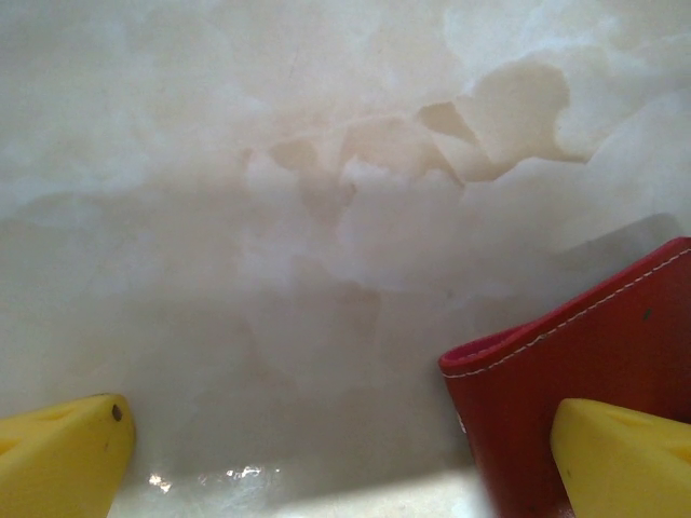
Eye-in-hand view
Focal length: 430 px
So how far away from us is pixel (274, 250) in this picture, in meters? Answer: 0.097m
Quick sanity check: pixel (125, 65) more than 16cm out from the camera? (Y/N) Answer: N
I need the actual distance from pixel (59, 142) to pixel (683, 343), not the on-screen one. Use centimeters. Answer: 14.9cm
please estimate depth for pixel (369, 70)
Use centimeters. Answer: 9.8cm
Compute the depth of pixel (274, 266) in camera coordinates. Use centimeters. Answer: 9.8cm
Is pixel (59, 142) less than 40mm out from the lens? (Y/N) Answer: N
